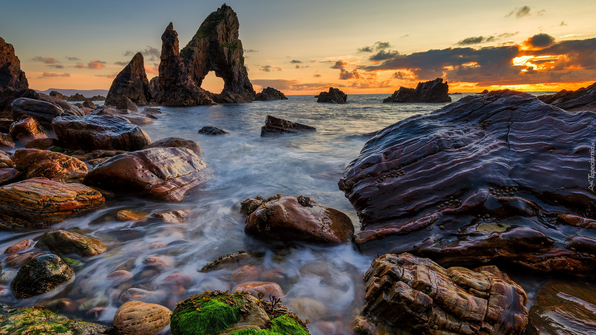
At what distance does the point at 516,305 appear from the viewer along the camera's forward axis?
204 centimetres

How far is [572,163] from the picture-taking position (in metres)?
3.46

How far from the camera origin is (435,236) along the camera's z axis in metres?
3.03

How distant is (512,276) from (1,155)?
9.44m

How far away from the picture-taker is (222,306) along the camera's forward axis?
191 centimetres

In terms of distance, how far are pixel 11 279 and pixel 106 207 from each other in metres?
1.97

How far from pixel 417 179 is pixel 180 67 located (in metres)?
49.5

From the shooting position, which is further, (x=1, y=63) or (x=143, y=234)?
(x=1, y=63)

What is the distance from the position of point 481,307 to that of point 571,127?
4093 mm

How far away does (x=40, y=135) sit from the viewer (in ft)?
31.0

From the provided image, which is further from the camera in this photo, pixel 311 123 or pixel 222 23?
pixel 222 23

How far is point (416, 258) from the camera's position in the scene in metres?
2.60

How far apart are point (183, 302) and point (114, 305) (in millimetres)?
1019

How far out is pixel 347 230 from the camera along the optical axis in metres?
3.88

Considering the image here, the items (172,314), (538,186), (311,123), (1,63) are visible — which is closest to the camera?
(172,314)

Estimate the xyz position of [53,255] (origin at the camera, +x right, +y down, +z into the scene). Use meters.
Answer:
(-2.68, 0.97, 2.74)

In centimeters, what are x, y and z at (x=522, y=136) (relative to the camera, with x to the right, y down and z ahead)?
(390, -54, 435)

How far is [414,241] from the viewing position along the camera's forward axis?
3057 mm

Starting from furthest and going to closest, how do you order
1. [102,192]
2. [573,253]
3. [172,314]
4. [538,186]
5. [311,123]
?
[311,123]
[102,192]
[538,186]
[573,253]
[172,314]

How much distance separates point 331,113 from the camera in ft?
95.2

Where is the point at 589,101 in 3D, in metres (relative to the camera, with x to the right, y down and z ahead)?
(7.37, -1.68, 6.33)

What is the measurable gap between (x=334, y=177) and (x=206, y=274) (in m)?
4.53

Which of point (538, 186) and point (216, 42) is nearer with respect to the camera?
point (538, 186)
